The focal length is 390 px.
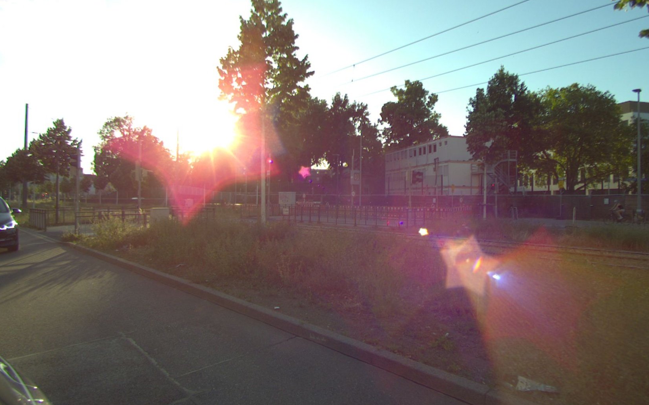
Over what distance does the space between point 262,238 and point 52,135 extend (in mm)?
21862

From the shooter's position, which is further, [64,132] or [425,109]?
[425,109]

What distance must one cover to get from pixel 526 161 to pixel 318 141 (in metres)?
28.0

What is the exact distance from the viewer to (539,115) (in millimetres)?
52400

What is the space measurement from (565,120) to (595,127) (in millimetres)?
3966

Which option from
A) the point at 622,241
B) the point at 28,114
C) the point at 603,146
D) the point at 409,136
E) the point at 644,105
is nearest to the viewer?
the point at 622,241

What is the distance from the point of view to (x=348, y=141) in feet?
170

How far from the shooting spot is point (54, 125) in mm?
23894

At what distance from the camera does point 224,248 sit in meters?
8.14

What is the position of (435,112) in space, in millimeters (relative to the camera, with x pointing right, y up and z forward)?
(20052, 15716, 70064)

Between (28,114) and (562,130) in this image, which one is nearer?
(28,114)

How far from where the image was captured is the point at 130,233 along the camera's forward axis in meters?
11.3

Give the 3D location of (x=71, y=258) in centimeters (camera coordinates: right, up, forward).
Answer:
(-630, -135, 1001)

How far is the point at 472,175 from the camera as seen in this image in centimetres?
4413

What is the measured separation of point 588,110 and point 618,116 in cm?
1035

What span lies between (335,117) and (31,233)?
42030 millimetres

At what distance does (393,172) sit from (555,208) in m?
25.1

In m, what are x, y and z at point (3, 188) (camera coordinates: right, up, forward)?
(-43.14, 1.91, 54.01)

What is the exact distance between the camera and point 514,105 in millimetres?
48801

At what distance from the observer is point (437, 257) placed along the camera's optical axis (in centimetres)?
889

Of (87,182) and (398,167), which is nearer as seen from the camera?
(398,167)

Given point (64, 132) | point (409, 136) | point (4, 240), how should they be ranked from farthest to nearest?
point (409, 136)
point (64, 132)
point (4, 240)

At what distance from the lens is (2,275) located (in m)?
7.82
